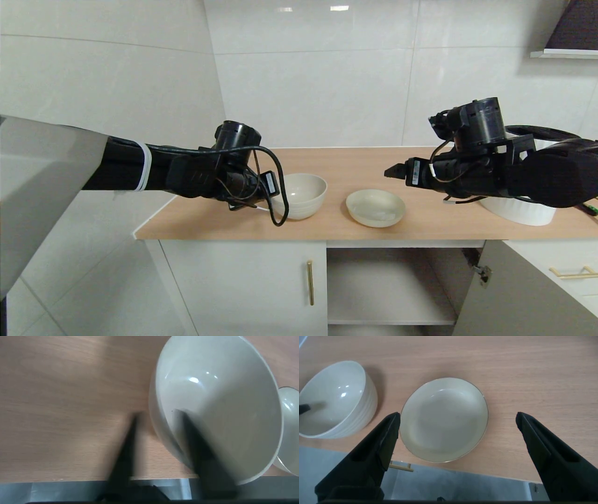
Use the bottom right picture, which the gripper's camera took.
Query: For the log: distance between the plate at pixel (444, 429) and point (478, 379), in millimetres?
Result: A string stretched from the plate at pixel (444, 429) to point (478, 379) would measure 113 mm.
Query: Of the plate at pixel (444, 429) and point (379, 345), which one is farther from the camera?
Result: Between point (379, 345) and the plate at pixel (444, 429), the more distant from the lens is point (379, 345).
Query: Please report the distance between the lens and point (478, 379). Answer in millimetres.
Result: Relative to the camera, point (478, 379) sits at a depth of 284 mm.
